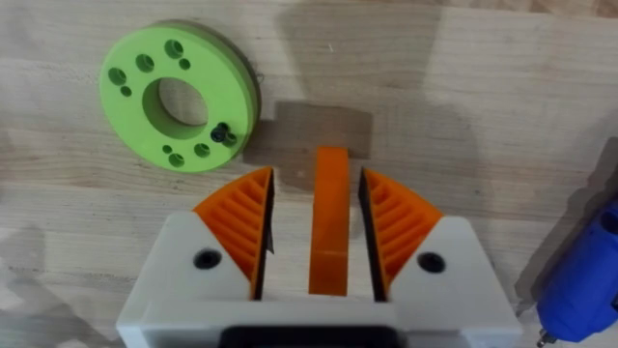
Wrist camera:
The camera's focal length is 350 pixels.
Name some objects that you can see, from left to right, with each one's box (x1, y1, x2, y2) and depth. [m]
- green ring disc: [99, 23, 259, 172]; 0.194 m
- black screw: [193, 248, 222, 270]; 0.096 m
- black screw: [211, 123, 232, 143]; 0.201 m
- orange rectangular block: [309, 147, 350, 296]; 0.171 m
- black screw: [417, 252, 446, 274]; 0.093 m
- blue power tool: [537, 200, 618, 348]; 0.244 m

